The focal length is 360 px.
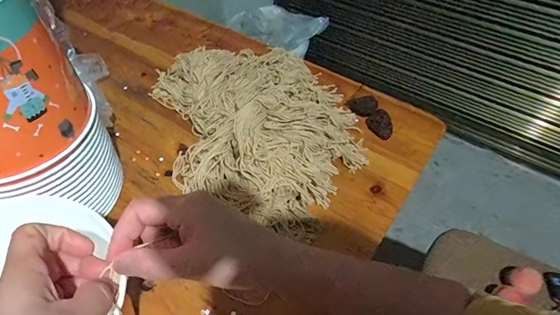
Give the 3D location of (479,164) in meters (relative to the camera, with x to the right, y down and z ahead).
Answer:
(0.744, 0.027, 1.440)

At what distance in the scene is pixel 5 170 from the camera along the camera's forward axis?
0.939 ft

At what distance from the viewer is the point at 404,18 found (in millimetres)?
1314

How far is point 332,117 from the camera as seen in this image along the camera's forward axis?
0.508 meters

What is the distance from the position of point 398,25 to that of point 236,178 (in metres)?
1.162

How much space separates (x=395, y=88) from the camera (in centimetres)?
168.3

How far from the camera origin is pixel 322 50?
163.7 cm

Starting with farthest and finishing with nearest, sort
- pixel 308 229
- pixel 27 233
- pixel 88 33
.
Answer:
pixel 88 33 → pixel 308 229 → pixel 27 233

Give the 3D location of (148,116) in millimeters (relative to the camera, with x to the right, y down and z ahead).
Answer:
(-202, -63, 528)

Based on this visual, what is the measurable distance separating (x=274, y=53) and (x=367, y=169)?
9.57 inches

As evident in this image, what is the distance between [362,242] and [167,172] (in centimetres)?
26.2

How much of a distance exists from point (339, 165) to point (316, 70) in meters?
0.208

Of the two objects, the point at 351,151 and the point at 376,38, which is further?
the point at 376,38

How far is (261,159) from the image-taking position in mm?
430

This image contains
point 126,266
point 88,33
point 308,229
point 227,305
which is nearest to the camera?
point 126,266

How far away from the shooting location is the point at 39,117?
28.5cm

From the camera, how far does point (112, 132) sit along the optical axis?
49.6 centimetres

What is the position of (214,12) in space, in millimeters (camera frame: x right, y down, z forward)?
(-257, -566, 1375)

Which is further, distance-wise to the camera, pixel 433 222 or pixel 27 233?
pixel 433 222

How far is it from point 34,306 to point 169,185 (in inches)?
11.33

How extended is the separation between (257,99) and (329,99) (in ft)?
0.507

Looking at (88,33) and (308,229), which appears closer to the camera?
(308,229)

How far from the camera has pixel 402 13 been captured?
1303 mm
